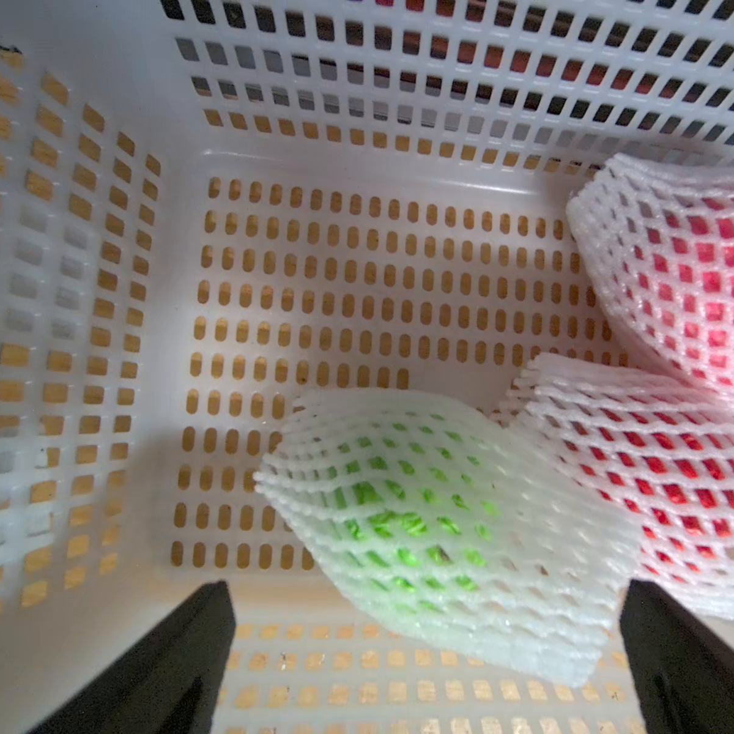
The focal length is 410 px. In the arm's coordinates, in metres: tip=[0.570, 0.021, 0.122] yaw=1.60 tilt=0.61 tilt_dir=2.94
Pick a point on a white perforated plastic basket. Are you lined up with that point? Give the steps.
White perforated plastic basket: at (158, 212)
Where the gripper would land, going straight down: (406, 567)
Offset right in the image ≈ -0.102 m
Offset up in the image ≈ 0.127 m
Image right, in the arm's axes = (cos(yaw), sin(yaw)) = (cos(1.60), sin(1.60)) = (-0.029, 1.000)
Image up, in the arm's axes = (-sin(yaw), cos(yaw)) = (-1.000, -0.029)
Move = offset right × image right + offset up × image up = -0.102 × (-0.029, 1.000) + 0.127 × (-1.000, -0.029) = (-0.124, -0.106) m
New position = tip + move = (0.570, 0.021) + (-0.124, -0.106) = (0.446, -0.085) m
Distance to move = √((-0.124)² + (-0.106)²) = 0.163 m
Lined up (within 0.02 m)? 0.163 ≥ 0.02, so no
